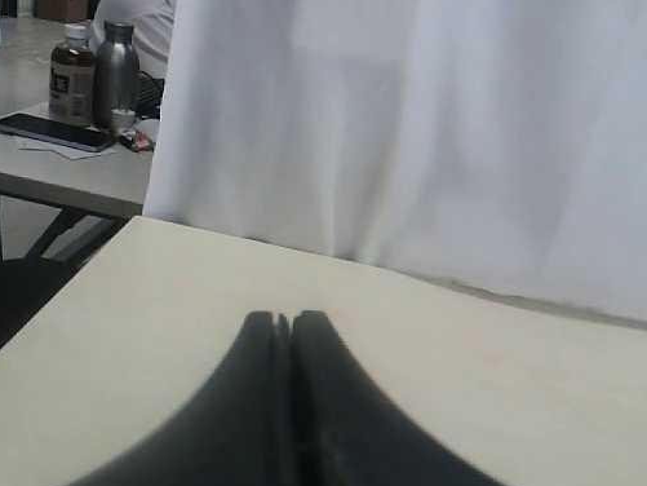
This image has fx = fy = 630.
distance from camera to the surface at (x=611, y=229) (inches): 25.8
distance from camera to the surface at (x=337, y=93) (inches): 24.0
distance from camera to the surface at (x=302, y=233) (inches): 26.6
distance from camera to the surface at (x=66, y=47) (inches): 33.3
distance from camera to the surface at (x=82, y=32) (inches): 34.0
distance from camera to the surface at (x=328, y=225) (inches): 26.3
